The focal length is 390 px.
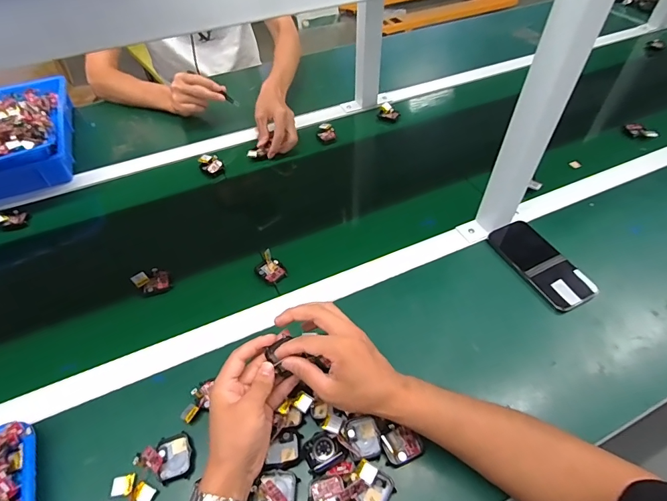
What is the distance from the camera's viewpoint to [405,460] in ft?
1.372

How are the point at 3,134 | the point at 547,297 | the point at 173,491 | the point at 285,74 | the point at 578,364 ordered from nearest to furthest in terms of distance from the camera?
1. the point at 173,491
2. the point at 578,364
3. the point at 547,297
4. the point at 3,134
5. the point at 285,74

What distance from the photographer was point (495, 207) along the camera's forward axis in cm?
59.6

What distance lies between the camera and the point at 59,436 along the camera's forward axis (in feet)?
1.428

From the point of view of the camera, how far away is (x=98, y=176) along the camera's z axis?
0.725 meters

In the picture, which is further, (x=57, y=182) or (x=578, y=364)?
(x=57, y=182)

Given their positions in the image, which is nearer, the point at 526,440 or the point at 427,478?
the point at 526,440

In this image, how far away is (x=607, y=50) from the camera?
109.4cm

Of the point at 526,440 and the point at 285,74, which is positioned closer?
the point at 526,440

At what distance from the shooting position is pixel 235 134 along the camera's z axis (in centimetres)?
79.4

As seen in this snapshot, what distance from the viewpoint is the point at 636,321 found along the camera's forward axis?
1.692 feet

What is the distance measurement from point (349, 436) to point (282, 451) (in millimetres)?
75

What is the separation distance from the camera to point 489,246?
602mm

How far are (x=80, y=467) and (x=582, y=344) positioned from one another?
60.2 centimetres

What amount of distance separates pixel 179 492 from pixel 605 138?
3.098 feet

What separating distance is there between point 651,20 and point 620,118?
25.5 cm

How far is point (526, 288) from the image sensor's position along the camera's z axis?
553 mm

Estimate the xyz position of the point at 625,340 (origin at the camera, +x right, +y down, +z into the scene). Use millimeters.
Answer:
(375, 116, 501)

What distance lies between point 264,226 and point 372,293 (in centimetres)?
73.1

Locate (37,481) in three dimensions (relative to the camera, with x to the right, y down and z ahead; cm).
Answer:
(-30.4, 23.7, 40.0)

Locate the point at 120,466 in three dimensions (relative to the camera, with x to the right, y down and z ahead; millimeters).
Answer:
(-232, 235, 424)

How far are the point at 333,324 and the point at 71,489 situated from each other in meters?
0.320

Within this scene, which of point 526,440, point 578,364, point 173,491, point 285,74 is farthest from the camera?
point 285,74
